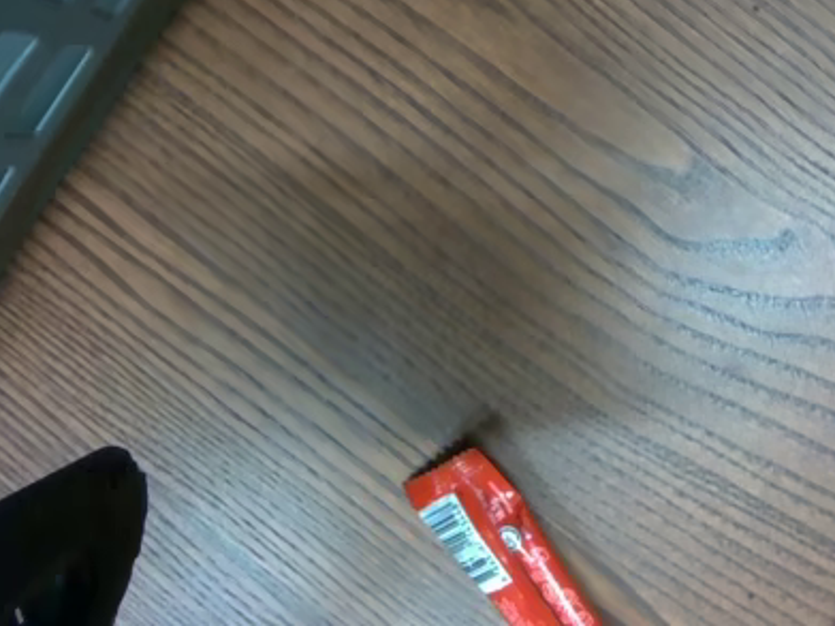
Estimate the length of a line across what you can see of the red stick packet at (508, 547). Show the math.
True size ~ 2.6 cm
Edge pixels: (473, 576), (536, 526)
Apparent size = sqrt((536 - 473)**2 + (576 - 526)**2) = 80 px
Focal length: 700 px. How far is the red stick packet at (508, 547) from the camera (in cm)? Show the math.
Depth = focal length * true size / apparent size = 700 * 2.6 / 80 = 22.8 cm
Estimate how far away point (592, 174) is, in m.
0.219
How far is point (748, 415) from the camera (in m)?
0.223
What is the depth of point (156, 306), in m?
0.227
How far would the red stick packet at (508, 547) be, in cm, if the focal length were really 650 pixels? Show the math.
Depth = focal length * true size / apparent size = 650 * 2.6 / 80 = 21.1 cm
